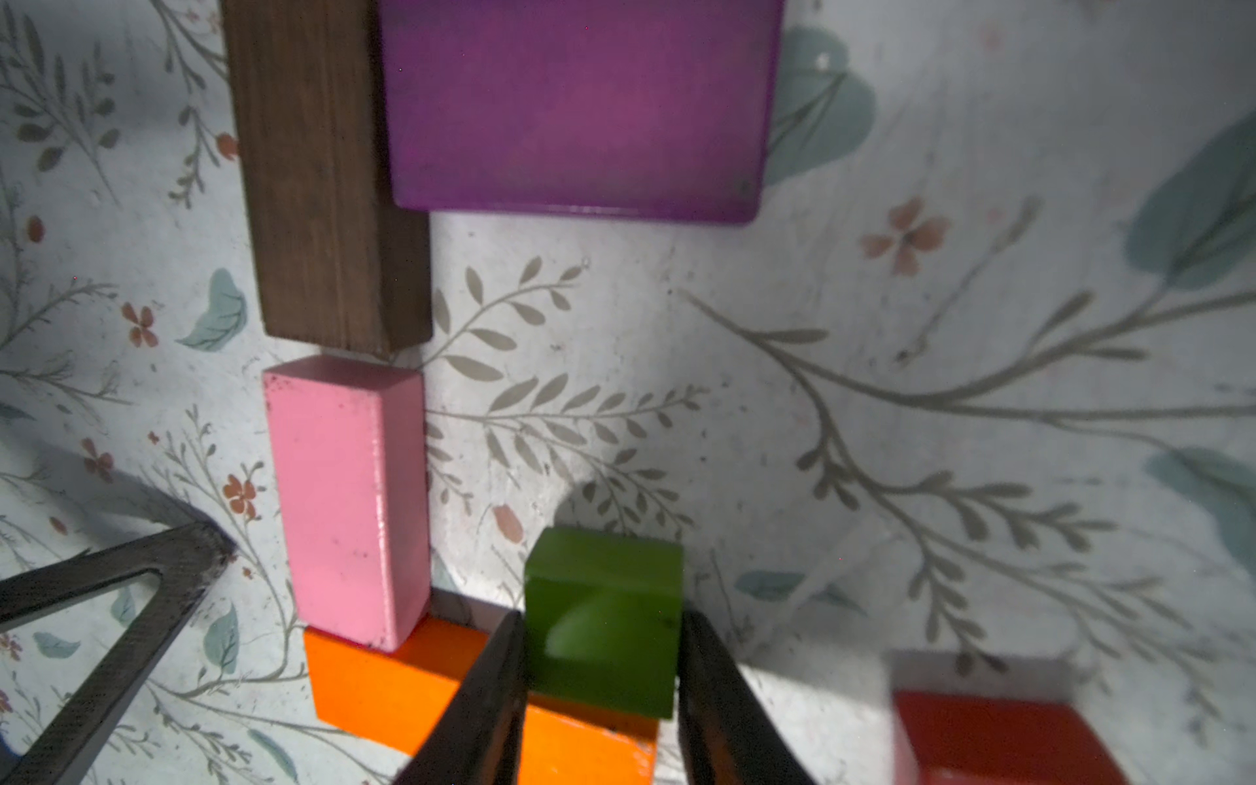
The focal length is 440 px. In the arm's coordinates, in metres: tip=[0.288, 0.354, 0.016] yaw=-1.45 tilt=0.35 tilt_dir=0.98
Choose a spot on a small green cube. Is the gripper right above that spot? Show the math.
Small green cube: at (604, 577)
Spot straight below the gripper: (611, 635)
Error right in the picture ≈ 0.000 m
Error up in the picture ≈ 0.019 m
Picture right, in the arm's axes = (cos(yaw), sin(yaw)) = (cos(-1.45), sin(-1.45)) = (0.121, -0.993)
Picture up, in the arm's axes = (-sin(yaw), cos(yaw)) = (0.993, 0.121)
Move = error right · picture right + error up · picture up = 0.000 · (0.121, -0.993) + 0.019 · (0.993, 0.121) = (0.019, 0.002) m
Goal = tip + move = (0.288, 0.354) + (0.019, 0.002) = (0.307, 0.356) m
Distance to move = √(0.019² + 0.002²) = 0.019 m
Lined up (within 0.02 m)? 0.019 < 0.02, so yes
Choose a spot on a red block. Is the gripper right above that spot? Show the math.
Red block: at (986, 741)
Spot straight below the gripper: (611, 635)
Error right in the picture ≈ 0.069 m
Error up in the picture ≈ -0.003 m
Picture right, in the arm's axes = (cos(yaw), sin(yaw)) = (cos(-1.45), sin(-1.45)) = (0.121, -0.993)
Picture up, in the arm's axes = (-sin(yaw), cos(yaw)) = (0.993, 0.121)
Move = error right · picture right + error up · picture up = 0.069 · (0.121, -0.993) + (-0.003) · (0.993, 0.121) = (0.005, -0.069) m
Goal = tip + move = (0.288, 0.354) + (0.005, -0.069) = (0.293, 0.285) m
Distance to move = √(0.005² + (-0.069)²) = 0.069 m
Lined up (within 0.02 m)? 0.069 ≥ 0.02, so no
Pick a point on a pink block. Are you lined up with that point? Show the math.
Pink block: at (341, 496)
Spot straight below the gripper: (611, 635)
Error right in the picture ≈ -0.057 m
Error up in the picture ≈ 0.027 m
Picture right, in the arm's axes = (cos(yaw), sin(yaw)) = (cos(-1.45), sin(-1.45)) = (0.121, -0.993)
Picture up, in the arm's axes = (-sin(yaw), cos(yaw)) = (0.993, 0.121)
Move = error right · picture right + error up · picture up = -0.057 · (0.121, -0.993) + 0.027 · (0.993, 0.121) = (0.020, 0.060) m
Goal = tip + move = (0.288, 0.354) + (0.020, 0.060) = (0.308, 0.414) m
Distance to move = √(0.020² + 0.060²) = 0.063 m
Lined up (within 0.02 m)? 0.063 ≥ 0.02, so no
